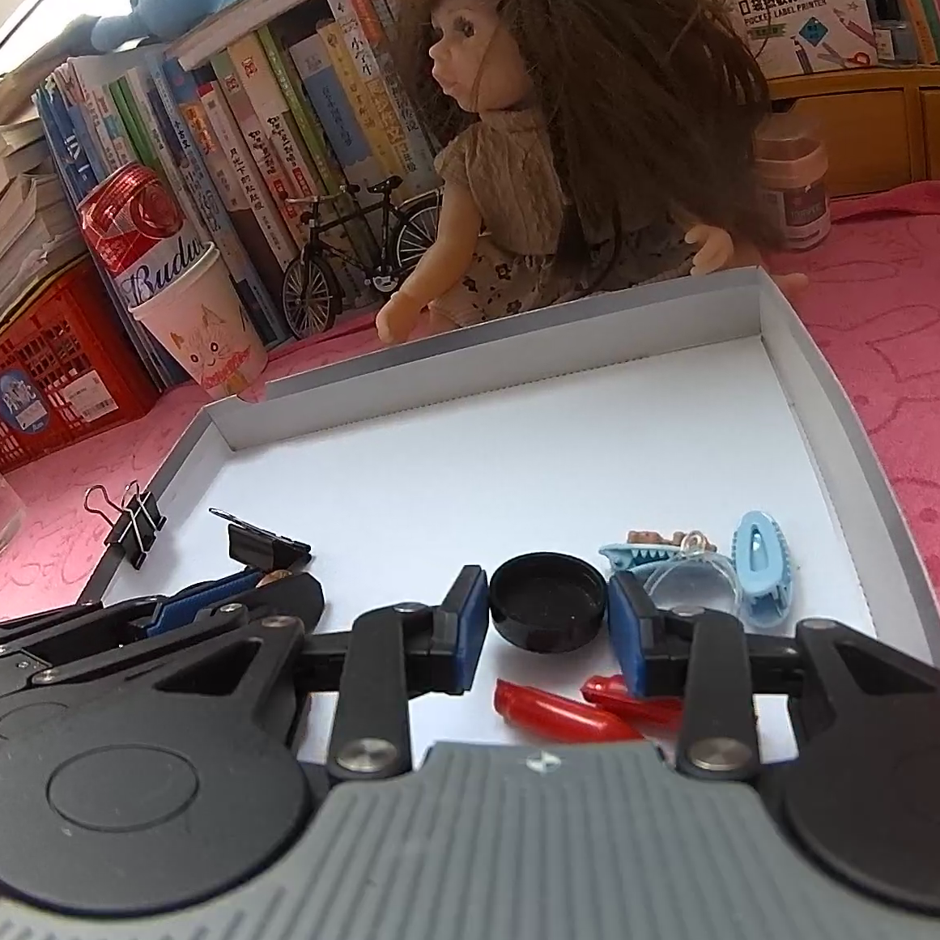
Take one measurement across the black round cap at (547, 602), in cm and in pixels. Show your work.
True size: about 2.7 cm
Edges: (547, 552), (547, 652)
Apparent size = 652 - 552 = 100 px
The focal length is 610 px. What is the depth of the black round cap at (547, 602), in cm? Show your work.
Distance from the camera = focal length * true size / apparent size = 610 * 2.7 / 100 = 16.5 cm
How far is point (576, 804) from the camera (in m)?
0.049
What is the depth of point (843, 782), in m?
0.048
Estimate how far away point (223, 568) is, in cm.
23.8
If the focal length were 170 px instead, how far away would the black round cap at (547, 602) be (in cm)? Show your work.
Distance from the camera = focal length * true size / apparent size = 170 * 2.7 / 100 = 4.6 cm
